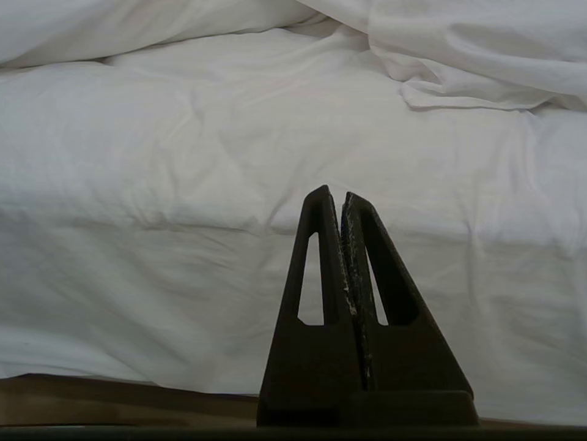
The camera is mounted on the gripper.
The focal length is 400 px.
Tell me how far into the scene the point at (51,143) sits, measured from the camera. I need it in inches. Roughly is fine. 14in
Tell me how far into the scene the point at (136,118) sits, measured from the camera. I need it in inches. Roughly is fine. 14in
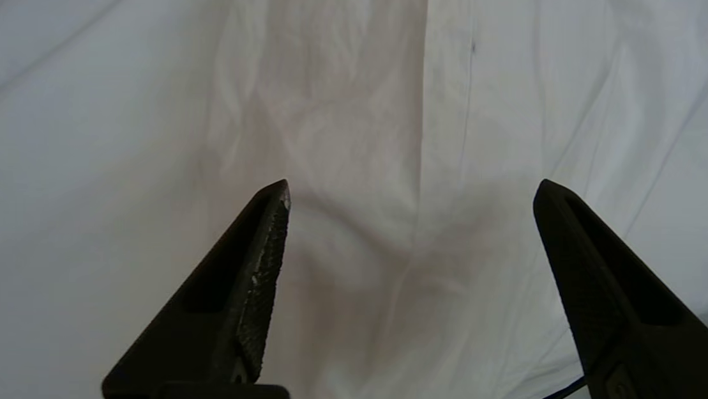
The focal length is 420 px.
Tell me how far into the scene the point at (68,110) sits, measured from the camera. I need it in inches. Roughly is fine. 8in
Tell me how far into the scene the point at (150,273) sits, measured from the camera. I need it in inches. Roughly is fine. 8in
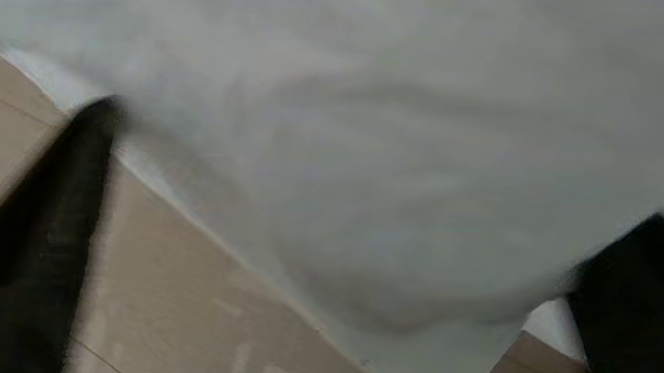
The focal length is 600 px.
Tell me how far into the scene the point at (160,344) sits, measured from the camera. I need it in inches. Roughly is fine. 24in
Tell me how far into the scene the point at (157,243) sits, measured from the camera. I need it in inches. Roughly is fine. 25in
